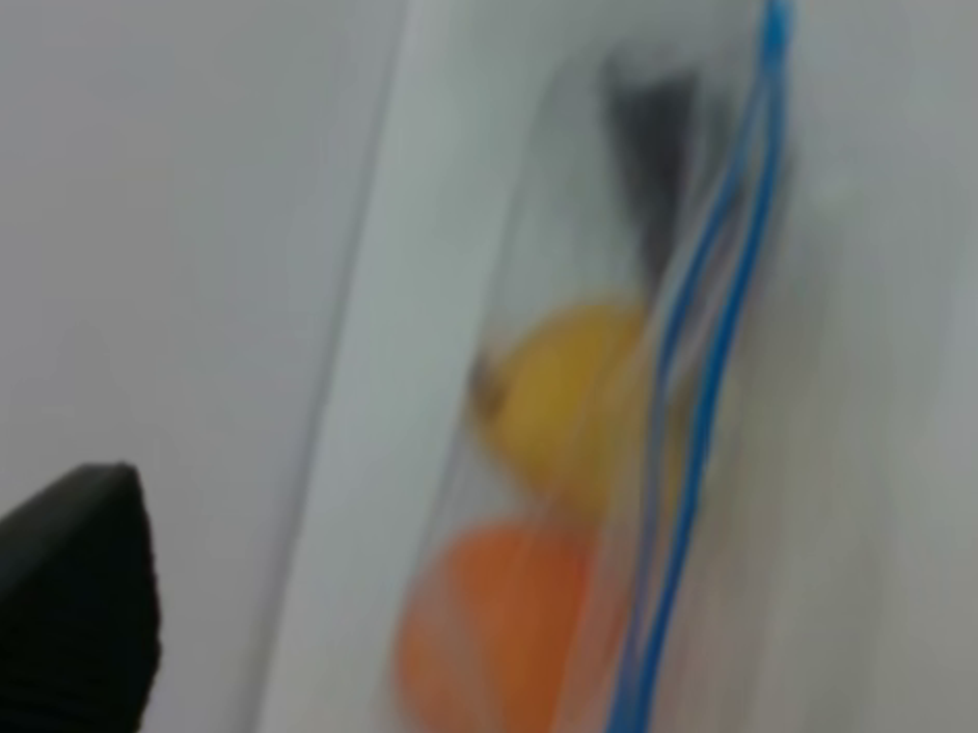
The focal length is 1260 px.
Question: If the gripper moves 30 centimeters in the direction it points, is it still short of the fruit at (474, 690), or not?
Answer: no

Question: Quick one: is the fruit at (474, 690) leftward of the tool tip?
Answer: yes

